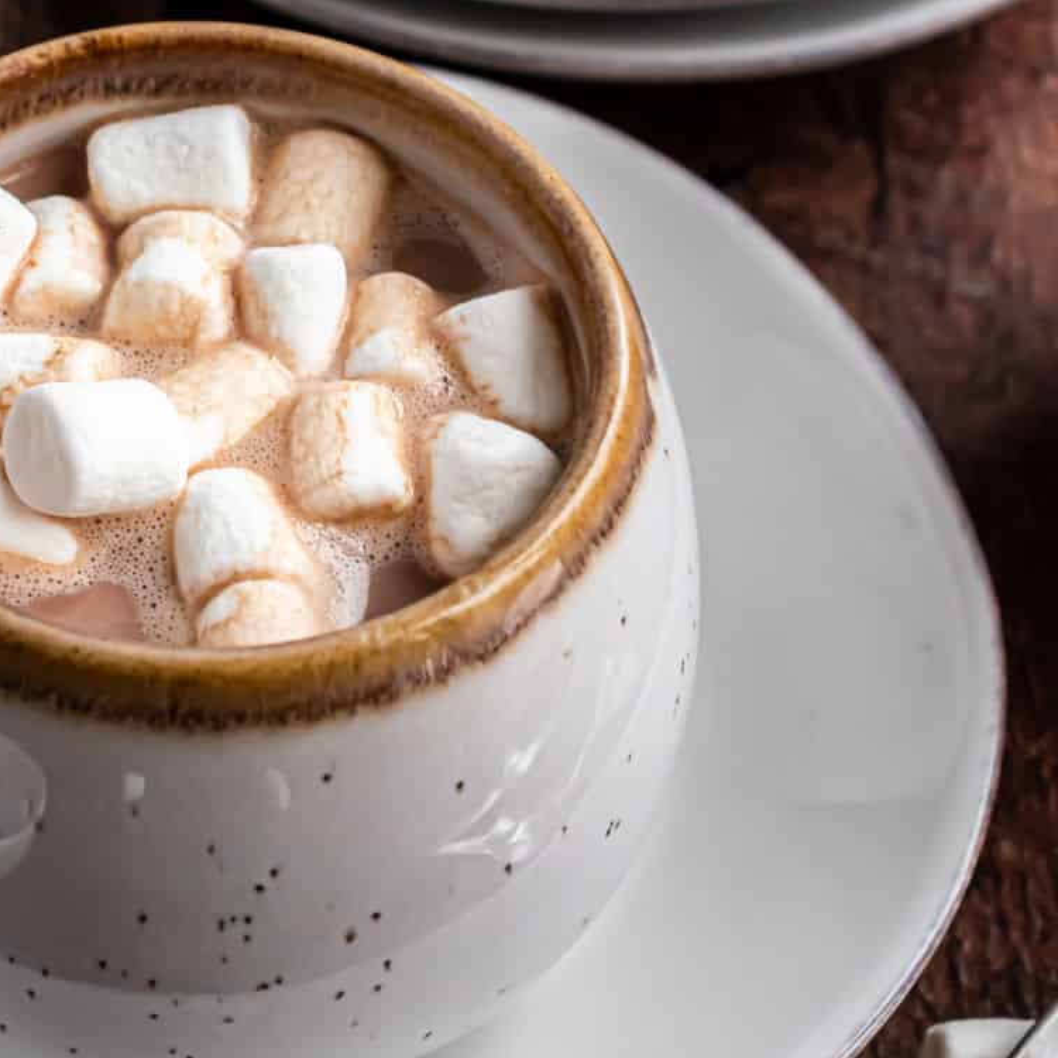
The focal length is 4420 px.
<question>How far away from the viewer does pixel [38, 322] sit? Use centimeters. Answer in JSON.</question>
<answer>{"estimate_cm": 42.5}</answer>
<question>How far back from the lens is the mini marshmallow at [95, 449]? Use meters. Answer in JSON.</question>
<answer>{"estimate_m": 0.397}</answer>
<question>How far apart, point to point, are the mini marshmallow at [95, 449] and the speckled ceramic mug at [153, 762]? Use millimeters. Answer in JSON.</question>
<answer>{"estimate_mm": 31}</answer>
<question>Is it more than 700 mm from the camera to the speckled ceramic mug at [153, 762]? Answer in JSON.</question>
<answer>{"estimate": false}</answer>
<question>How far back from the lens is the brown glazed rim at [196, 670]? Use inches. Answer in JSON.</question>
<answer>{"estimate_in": 14.9}</answer>
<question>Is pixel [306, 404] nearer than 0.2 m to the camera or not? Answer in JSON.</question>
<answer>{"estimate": false}</answer>
